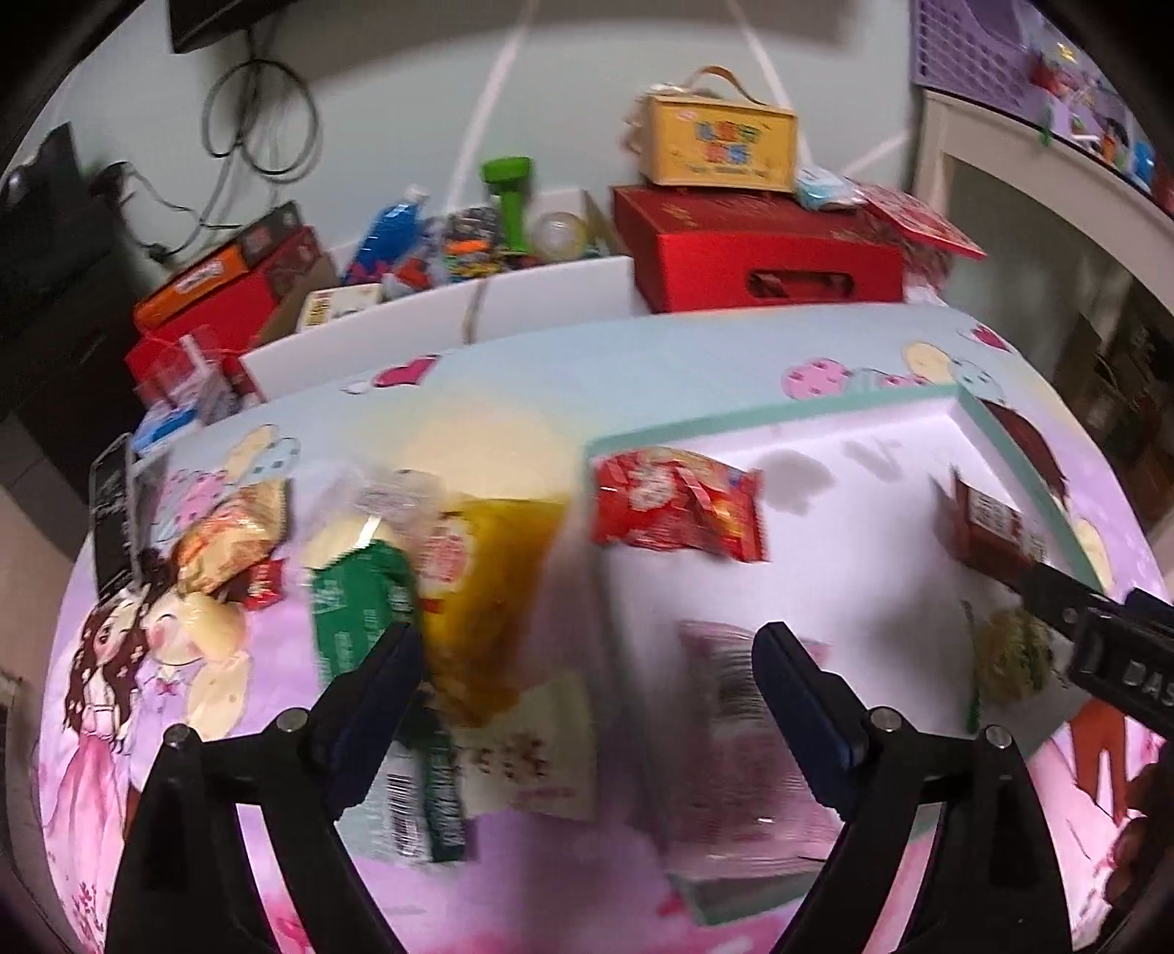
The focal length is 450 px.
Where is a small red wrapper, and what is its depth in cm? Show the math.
Pixel: (658, 498)
Edge pixels: (596, 491), (757, 511)
Apparent span = sqrt((757 - 596)^2 + (511 - 491)^2) = 162 px
True span ≈ 7.4 cm
Depth = focal length * true span / apparent span = 450 * 7.4 / 162 = 20.6 cm
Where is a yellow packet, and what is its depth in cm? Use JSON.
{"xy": [486, 548], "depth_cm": 18.5}
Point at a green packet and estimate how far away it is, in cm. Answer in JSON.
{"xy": [409, 816], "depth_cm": 12.3}
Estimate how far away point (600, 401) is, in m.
0.297
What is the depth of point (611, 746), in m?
0.167
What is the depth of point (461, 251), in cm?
50.3
